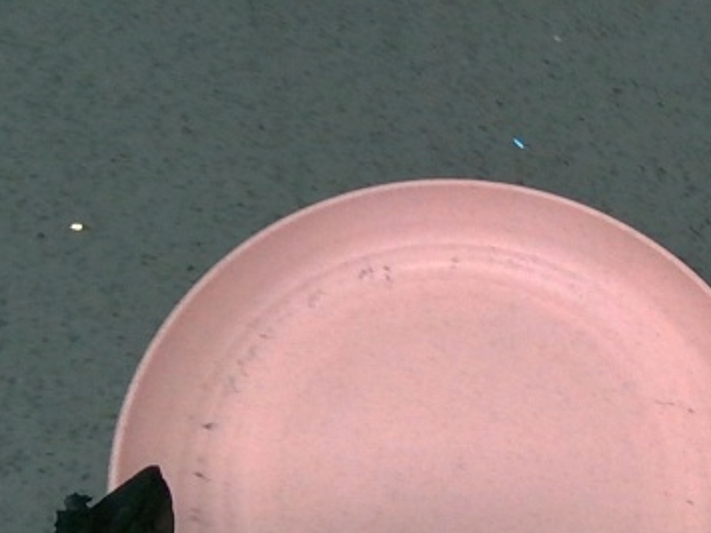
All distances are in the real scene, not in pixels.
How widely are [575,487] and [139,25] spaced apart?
31.7 centimetres

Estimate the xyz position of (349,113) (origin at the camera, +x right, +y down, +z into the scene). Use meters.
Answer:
(-0.002, -0.071, 0.389)

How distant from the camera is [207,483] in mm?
269

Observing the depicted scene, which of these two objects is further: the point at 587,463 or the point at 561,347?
the point at 561,347

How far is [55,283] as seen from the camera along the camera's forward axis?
1.093 ft

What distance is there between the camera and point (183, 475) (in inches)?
10.59

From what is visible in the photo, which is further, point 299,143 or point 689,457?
point 299,143

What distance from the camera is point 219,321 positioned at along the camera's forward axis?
0.967ft

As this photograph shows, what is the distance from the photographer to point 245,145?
37.8cm

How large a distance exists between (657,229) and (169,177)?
0.216 m

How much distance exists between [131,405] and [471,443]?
0.381 feet

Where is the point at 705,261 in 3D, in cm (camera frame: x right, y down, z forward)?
(15.0, -0.3, 33.2)

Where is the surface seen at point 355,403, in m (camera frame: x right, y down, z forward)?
(0.000, 0.050, 0.287)

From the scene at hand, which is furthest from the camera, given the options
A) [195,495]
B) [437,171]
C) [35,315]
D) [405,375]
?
[437,171]

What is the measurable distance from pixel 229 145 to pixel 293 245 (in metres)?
0.089

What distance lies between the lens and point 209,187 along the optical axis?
0.363 metres

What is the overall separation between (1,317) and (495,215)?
198 millimetres

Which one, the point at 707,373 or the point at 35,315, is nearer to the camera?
the point at 707,373

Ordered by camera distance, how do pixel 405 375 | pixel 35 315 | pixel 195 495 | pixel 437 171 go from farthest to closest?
1. pixel 437 171
2. pixel 35 315
3. pixel 405 375
4. pixel 195 495

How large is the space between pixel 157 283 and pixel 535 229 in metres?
0.153

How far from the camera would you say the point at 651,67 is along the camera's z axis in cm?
40.7

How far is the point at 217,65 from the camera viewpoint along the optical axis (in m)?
0.412

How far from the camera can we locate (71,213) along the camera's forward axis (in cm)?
35.6
